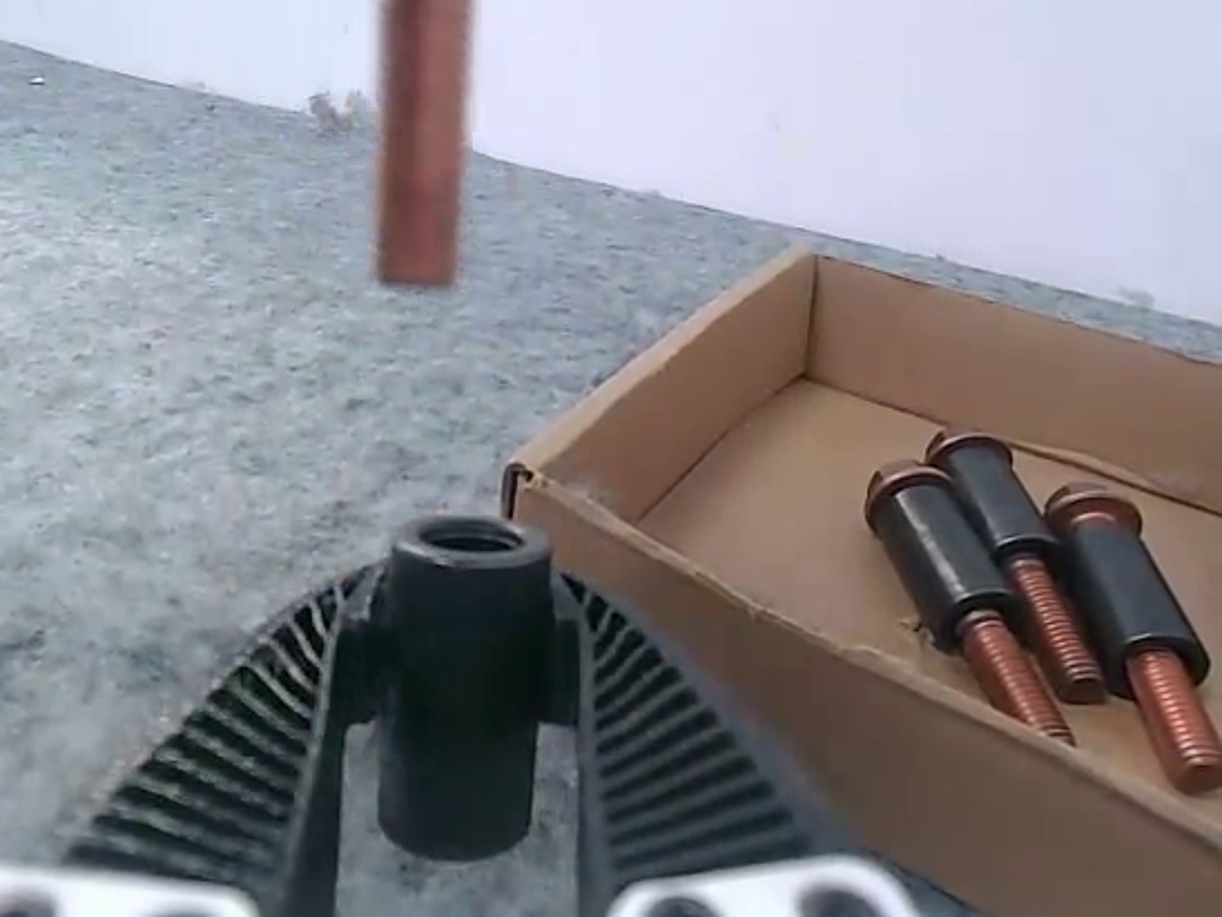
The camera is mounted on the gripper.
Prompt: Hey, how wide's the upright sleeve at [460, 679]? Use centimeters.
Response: 2.1 centimeters

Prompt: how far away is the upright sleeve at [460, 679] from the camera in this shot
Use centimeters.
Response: 11.8 centimeters

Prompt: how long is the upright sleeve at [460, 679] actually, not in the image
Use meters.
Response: 0.041 meters

